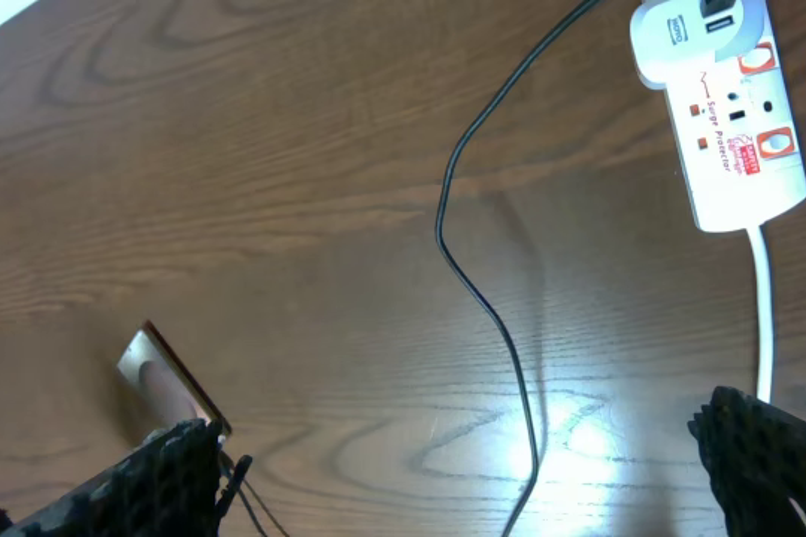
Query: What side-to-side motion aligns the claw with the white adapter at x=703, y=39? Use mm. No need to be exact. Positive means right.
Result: 149
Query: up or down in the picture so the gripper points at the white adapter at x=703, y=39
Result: up
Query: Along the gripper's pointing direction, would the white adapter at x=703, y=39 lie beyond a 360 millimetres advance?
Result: nope
